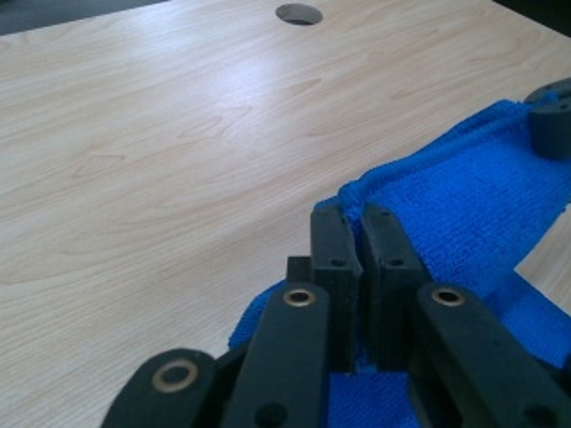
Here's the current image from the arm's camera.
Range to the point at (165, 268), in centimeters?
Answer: about 20.9 centimetres
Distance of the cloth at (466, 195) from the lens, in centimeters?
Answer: about 11.8 centimetres
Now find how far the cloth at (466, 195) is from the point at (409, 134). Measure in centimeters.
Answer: about 18.7 centimetres
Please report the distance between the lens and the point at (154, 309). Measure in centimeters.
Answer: about 19.4 centimetres
